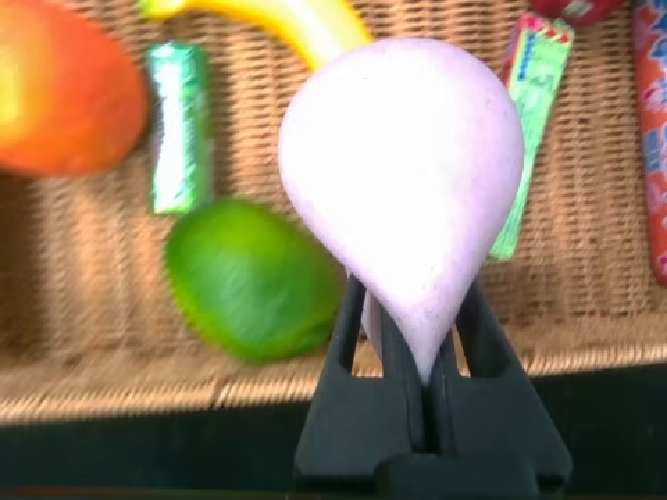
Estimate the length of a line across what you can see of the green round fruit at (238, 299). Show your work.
Actual span ≈ 5.8 cm
Edge pixels: (211, 341), (289, 224)
Apparent span = √((289 − 211)² + (341 − 224)²) = 141 px
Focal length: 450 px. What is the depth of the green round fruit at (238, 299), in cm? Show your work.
Depth = focal length × actual span / apparent span = 450 × 5.8 / 141 = 18.5 cm
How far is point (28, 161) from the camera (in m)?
0.18
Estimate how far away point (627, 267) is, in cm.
26.0
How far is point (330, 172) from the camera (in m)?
0.10
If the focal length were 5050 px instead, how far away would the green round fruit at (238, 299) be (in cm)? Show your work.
Depth = focal length × actual span / apparent span = 5050 × 5.8 / 141 = 207.7 cm
